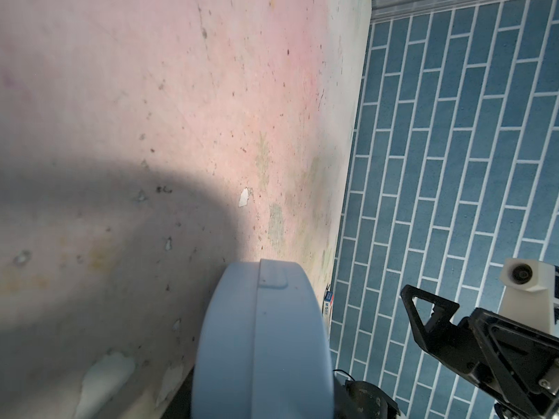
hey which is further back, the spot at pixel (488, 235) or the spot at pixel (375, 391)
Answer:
The spot at pixel (488, 235).
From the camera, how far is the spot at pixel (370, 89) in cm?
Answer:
About 66.7 cm.
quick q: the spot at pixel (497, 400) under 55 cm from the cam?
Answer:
Yes.
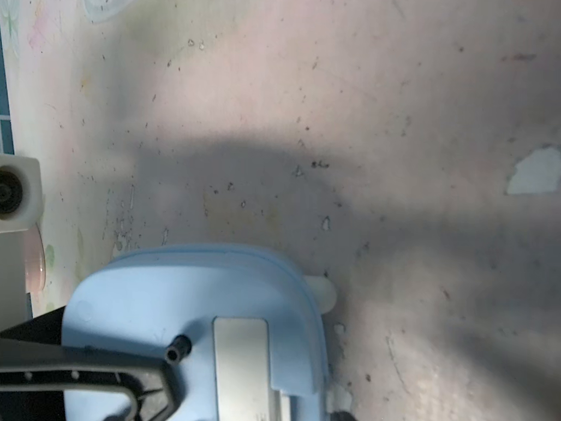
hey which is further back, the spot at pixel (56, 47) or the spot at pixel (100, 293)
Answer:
The spot at pixel (56, 47).
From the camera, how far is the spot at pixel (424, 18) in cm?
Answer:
About 11.1 cm.
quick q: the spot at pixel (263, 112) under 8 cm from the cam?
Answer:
No.
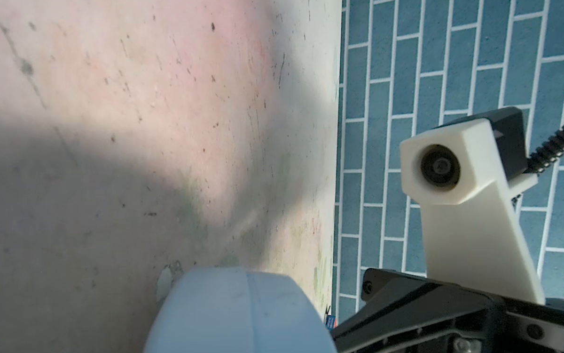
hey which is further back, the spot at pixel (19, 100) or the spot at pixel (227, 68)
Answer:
The spot at pixel (227, 68).
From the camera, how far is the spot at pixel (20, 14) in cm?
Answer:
About 6.3 cm.
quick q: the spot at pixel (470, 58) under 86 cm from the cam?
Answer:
Yes.
